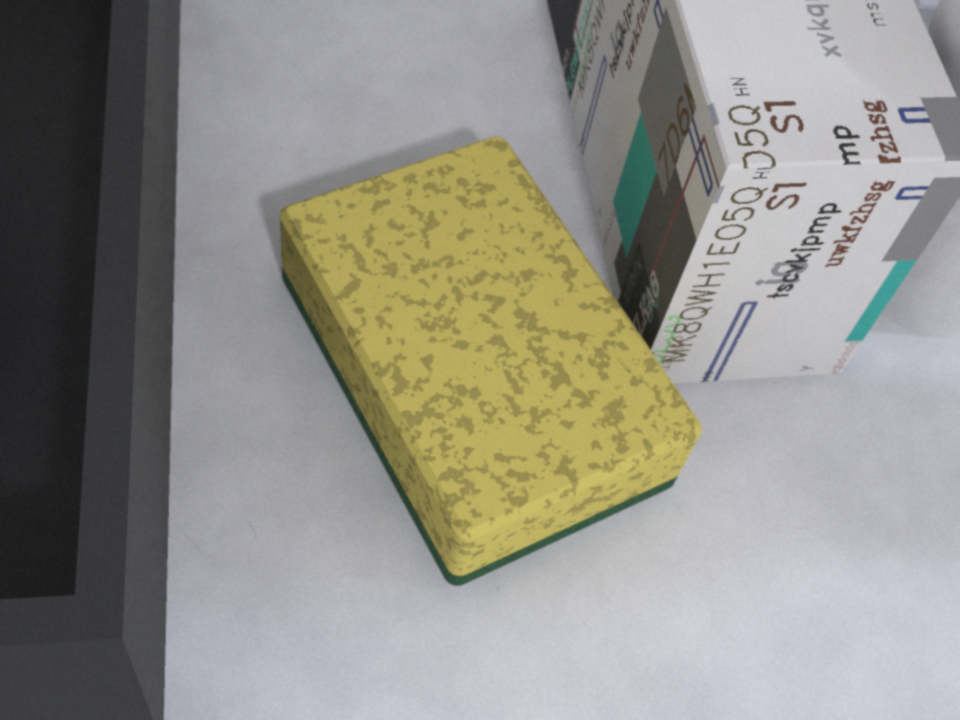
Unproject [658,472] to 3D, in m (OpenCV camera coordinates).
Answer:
(0.047, 0.029, 0.332)

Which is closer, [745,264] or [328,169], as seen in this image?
[745,264]

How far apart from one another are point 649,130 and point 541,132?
0.265 ft

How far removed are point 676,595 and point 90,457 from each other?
0.158 metres

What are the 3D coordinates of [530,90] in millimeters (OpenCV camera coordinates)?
(17, -90, 424)

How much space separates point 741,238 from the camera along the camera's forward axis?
0.309 meters

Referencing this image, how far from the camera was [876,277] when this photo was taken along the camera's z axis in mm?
333

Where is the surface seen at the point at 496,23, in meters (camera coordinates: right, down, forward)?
(0.006, -0.116, 0.439)

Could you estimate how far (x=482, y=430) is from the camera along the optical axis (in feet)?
1.038

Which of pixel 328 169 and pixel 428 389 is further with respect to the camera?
pixel 328 169

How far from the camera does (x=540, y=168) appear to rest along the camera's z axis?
40.6 cm

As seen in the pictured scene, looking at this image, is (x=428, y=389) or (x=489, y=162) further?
(x=489, y=162)

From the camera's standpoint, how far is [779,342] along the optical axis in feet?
1.166

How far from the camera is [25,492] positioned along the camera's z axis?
32.6 centimetres

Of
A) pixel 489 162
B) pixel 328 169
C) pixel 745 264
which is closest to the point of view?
pixel 745 264

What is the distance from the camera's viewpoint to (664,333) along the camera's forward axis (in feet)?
1.124

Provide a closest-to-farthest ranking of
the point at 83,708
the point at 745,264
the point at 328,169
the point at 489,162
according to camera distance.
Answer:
the point at 83,708 → the point at 745,264 → the point at 489,162 → the point at 328,169

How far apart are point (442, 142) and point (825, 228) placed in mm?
142

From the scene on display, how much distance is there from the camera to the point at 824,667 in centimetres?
32.8

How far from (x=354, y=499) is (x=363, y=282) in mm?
58

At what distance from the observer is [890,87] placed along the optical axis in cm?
30.3

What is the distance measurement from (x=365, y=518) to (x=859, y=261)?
145 mm

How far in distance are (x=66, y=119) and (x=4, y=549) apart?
0.143m
